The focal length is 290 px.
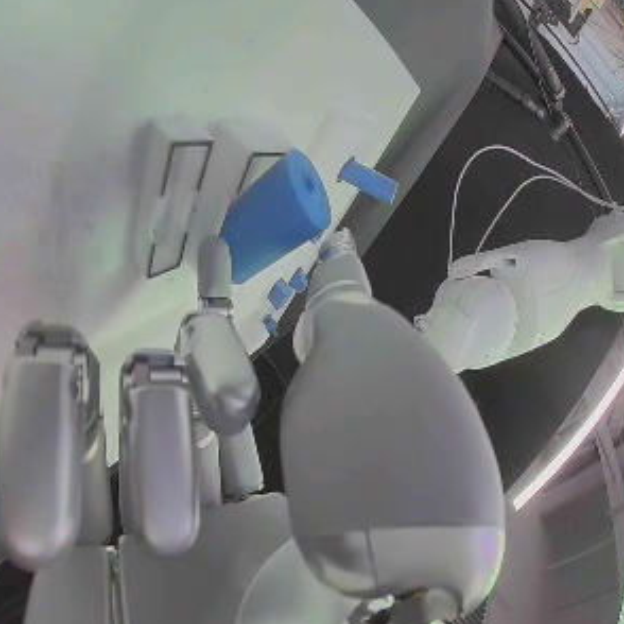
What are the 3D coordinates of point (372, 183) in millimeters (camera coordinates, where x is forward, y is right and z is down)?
(218, 49, -80)

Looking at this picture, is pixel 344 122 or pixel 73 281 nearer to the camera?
pixel 73 281

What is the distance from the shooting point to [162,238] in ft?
0.352

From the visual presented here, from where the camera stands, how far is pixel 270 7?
8.5 centimetres

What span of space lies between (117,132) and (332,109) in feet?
0.433

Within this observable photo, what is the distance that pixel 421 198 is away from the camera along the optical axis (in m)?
0.700

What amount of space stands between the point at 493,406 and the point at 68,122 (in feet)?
3.771

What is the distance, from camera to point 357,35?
0.136m

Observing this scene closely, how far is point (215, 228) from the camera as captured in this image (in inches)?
4.98

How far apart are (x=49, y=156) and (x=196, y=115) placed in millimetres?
54

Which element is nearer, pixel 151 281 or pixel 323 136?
pixel 151 281

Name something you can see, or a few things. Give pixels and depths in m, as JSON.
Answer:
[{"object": "block", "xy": [274, 209], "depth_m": 0.113}]

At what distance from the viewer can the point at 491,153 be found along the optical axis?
0.600 meters

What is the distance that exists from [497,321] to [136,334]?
349 millimetres

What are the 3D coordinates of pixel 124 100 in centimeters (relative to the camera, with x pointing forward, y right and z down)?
(6.6, -5.4, -5.2)

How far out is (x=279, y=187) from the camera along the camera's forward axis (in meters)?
0.110

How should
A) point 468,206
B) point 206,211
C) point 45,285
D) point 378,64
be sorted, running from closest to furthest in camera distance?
point 45,285
point 206,211
point 378,64
point 468,206

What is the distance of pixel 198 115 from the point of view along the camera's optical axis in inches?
3.70
